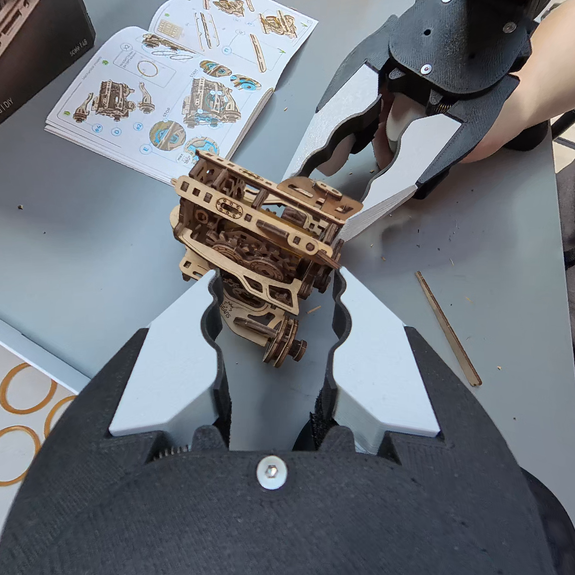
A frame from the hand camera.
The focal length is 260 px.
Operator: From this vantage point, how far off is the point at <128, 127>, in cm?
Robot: 22 cm.
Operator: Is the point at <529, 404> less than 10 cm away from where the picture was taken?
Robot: No.
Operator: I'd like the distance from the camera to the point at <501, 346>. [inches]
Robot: 9 in.
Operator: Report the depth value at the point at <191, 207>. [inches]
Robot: 5 in.
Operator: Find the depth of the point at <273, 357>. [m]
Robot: 0.14 m.
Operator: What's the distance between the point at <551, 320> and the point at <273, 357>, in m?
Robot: 0.26 m.
